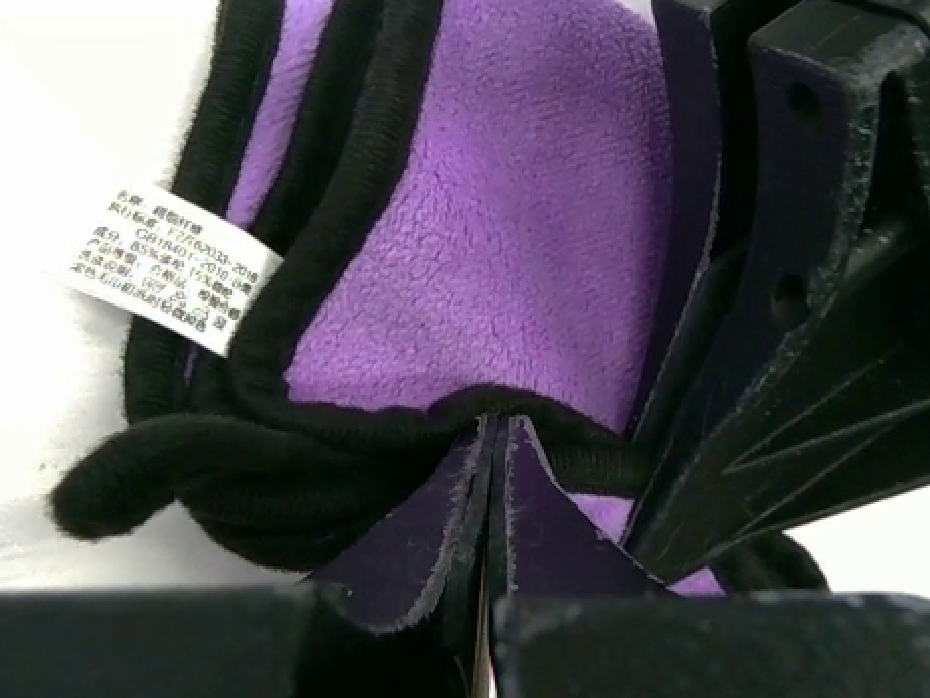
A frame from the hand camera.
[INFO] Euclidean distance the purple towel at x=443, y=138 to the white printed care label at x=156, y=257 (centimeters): 5.4
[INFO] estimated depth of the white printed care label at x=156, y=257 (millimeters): 133
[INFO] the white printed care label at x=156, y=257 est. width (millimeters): 20
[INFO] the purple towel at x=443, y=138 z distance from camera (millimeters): 147
